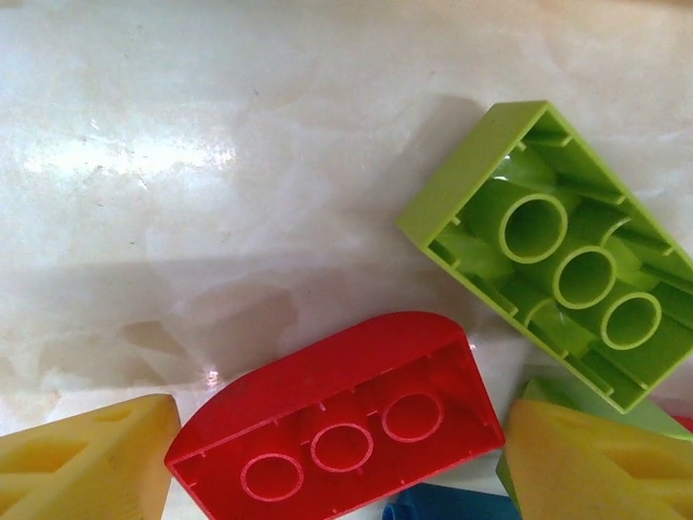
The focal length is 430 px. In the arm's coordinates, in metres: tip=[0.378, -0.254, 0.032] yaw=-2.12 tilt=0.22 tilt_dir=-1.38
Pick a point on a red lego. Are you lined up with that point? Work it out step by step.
Red lego: pixel (347, 417)
Going straight down, the gripper lands at: (343, 419)
Offset right in the picture ≈ -0.001 m
Offset up in the picture ≈ 0.008 m
Picture right, in the arm's axes = (cos(yaw), sin(yaw)) = (cos(-2.12), sin(-2.12)) = (-0.522, -0.853)
Picture up, in the arm's axes = (-sin(yaw), cos(yaw)) = (0.853, -0.522)
Move = offset right * picture right + offset up * picture up = -0.001 * (-0.522, -0.853) + 0.008 * (0.853, -0.522) = (0.007, -0.003) m
New position = tip + move = (0.378, -0.254) + (0.007, -0.003) = (0.385, -0.257) m
Length of the move = sqrt(0.007^2 + (-0.003)^2) = 0.008 m
Lined up (within 0.02 m)? 0.008 < 0.02, so yes
